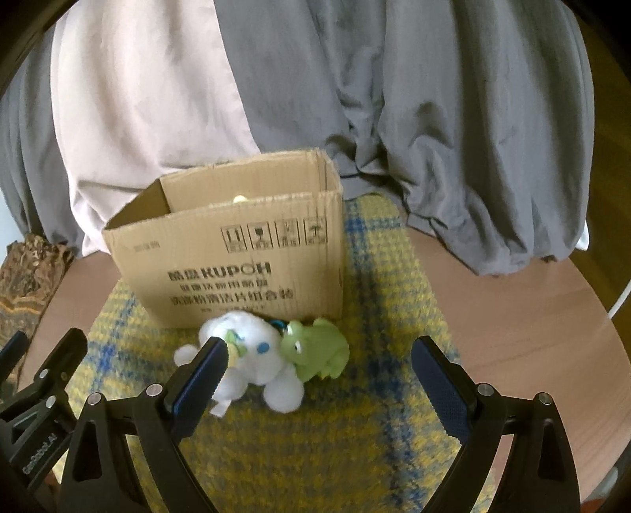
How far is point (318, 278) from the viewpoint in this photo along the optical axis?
218 millimetres

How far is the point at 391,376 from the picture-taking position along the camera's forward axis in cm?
21.4

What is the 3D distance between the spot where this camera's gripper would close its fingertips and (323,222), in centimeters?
8.9

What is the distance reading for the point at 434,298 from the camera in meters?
0.283

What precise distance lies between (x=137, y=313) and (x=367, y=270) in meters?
0.349

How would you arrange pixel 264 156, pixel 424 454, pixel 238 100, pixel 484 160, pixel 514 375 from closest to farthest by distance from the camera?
pixel 424 454 < pixel 514 375 < pixel 264 156 < pixel 484 160 < pixel 238 100

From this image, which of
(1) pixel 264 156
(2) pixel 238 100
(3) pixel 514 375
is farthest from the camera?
(2) pixel 238 100

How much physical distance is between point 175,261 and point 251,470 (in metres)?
0.198

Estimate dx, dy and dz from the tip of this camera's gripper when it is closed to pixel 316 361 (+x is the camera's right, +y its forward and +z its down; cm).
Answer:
(-0.3, 6.1, 3.8)

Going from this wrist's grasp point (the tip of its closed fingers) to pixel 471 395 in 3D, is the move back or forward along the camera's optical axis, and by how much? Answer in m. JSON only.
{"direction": "back", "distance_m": 0.068}

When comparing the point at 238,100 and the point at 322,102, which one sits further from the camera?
the point at 238,100

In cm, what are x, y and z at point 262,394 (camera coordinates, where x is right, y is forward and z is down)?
(-5.4, 20.8, 11.8)

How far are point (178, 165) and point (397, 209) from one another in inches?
17.75

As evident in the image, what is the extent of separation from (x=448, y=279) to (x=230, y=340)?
0.966 ft

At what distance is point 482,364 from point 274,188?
33.5 centimetres

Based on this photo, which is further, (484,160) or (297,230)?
(484,160)

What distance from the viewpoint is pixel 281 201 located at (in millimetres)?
165

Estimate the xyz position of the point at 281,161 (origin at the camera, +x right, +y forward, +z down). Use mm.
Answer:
(-46, 281, -138)

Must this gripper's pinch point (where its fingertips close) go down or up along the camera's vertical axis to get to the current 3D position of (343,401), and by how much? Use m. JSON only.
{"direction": "down", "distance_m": 0.083}

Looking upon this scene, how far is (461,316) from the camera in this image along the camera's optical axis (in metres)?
0.265

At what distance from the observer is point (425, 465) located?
14.2 centimetres

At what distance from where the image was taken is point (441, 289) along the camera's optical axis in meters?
0.303

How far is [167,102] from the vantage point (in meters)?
0.278

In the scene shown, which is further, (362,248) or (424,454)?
(362,248)

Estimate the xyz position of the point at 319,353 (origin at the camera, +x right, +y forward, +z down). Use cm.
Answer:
(0.0, 18.9, 6.7)

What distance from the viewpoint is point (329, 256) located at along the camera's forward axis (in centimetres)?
20.2

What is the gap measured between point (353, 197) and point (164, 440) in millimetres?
499
